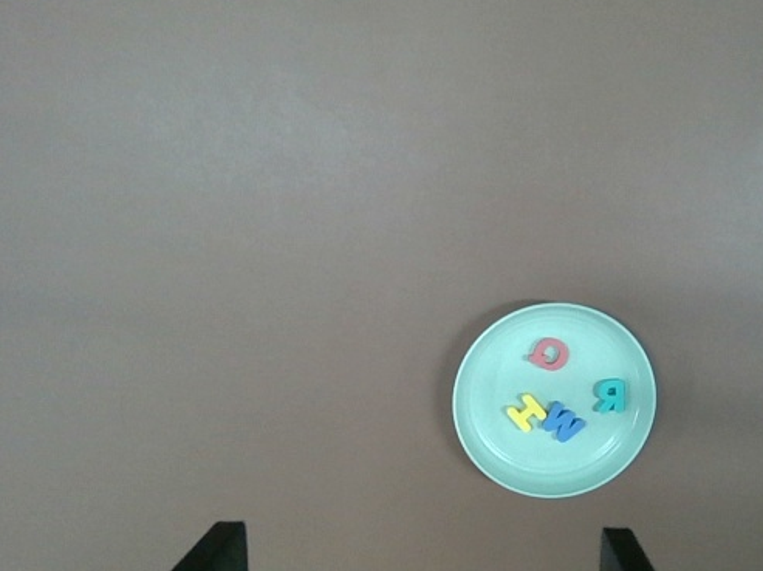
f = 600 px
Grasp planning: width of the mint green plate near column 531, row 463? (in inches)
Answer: 7.9 inches.
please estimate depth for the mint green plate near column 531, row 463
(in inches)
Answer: 24.4 inches.
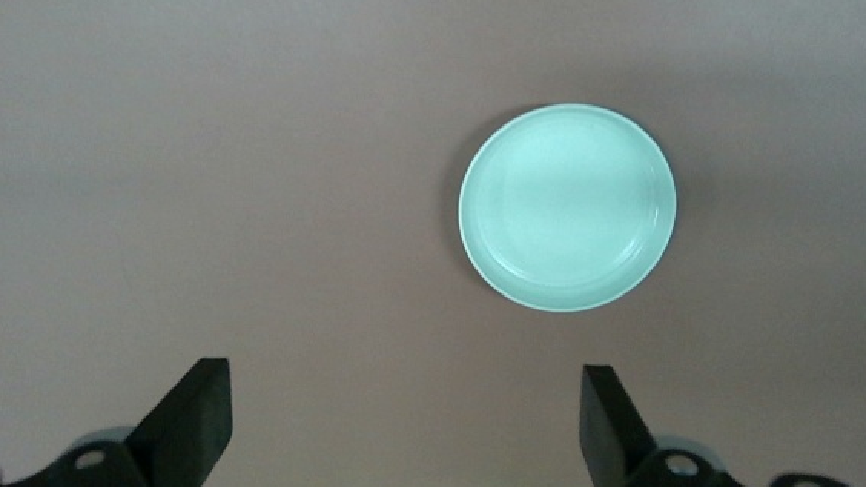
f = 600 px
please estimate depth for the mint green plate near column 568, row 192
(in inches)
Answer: 22.2 inches.
